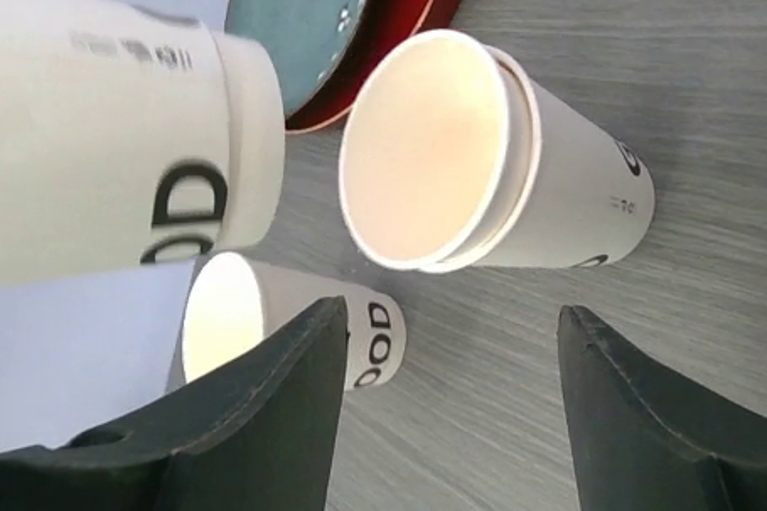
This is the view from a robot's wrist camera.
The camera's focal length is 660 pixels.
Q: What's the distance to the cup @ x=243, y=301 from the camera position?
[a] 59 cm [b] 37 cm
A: b
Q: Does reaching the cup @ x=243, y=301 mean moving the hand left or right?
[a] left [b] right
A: a
